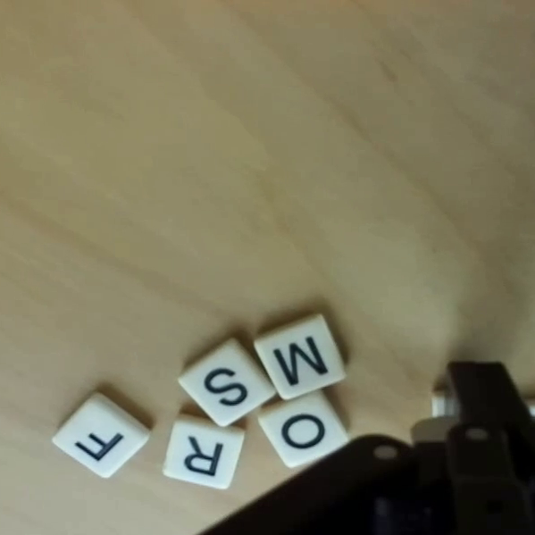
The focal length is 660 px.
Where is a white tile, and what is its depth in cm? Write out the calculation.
Pixel: (300, 355)
Edge pixels: (267, 371), (336, 344)
Size in pixels = √((336 − 267)² + (371 − 344)²) = 74 px
Actual size ≈ 1.9 cm
Distance = focal length × actual size / size in pixels = 660 × 1.9 / 74 = 16.9 cm
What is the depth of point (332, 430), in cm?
17.2
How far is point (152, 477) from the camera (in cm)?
18.2
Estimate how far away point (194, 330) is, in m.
0.164
